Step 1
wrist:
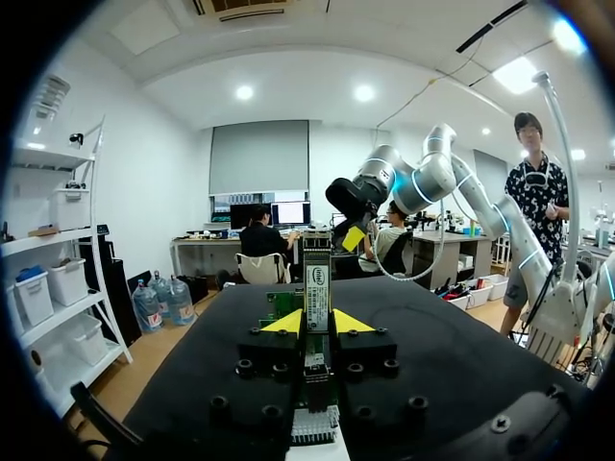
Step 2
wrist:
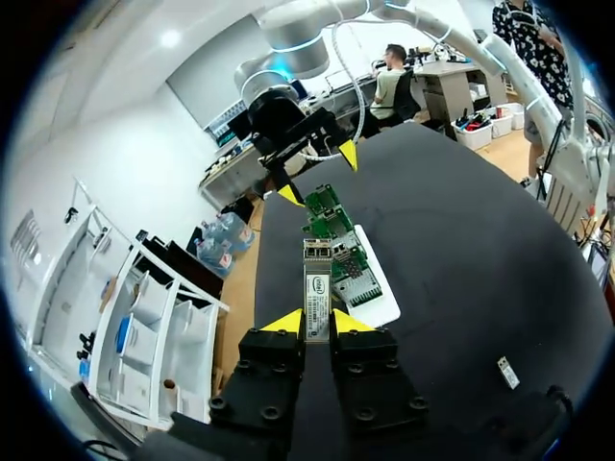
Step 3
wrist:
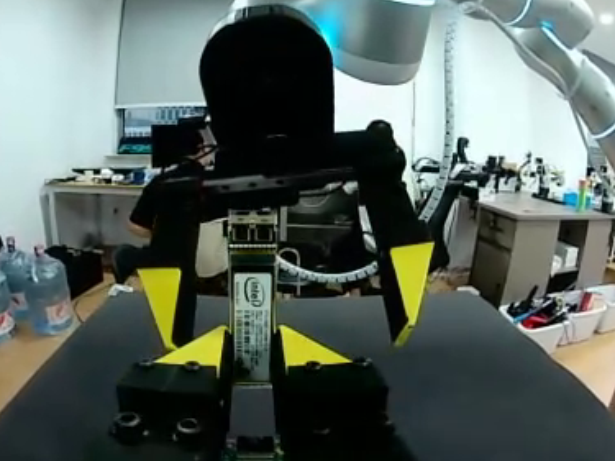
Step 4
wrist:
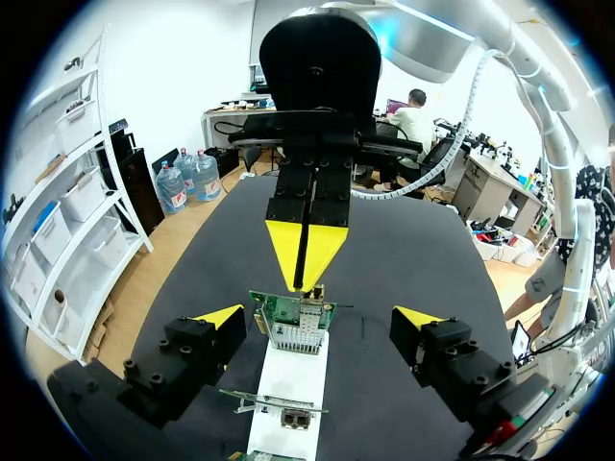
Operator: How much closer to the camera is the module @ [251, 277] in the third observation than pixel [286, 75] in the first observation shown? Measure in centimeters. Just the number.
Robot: 159
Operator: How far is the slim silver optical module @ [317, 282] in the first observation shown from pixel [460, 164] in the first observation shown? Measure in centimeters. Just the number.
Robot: 76
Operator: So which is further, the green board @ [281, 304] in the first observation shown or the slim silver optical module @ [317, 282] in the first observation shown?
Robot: green board
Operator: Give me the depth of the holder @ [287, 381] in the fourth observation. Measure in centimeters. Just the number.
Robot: 19
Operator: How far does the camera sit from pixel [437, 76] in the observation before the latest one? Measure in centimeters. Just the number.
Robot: 282
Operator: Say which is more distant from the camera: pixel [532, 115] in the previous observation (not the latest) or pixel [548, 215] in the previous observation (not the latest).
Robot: pixel [532, 115] in the previous observation (not the latest)
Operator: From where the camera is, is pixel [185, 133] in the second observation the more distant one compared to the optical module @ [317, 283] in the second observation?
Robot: Yes
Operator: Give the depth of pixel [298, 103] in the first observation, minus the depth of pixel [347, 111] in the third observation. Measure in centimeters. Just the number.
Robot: -56
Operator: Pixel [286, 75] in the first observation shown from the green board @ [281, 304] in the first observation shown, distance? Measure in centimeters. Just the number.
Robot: 234
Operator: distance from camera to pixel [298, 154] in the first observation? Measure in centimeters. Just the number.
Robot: 305
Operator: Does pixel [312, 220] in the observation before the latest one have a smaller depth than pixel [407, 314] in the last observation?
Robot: No
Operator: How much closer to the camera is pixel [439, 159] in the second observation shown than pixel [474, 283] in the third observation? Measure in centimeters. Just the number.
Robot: 152
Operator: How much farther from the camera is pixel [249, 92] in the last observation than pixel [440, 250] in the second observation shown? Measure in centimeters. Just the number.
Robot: 216
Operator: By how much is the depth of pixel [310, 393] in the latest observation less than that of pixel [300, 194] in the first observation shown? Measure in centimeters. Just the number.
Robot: 300
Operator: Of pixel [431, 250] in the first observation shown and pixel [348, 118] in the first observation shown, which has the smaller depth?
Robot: pixel [431, 250] in the first observation shown
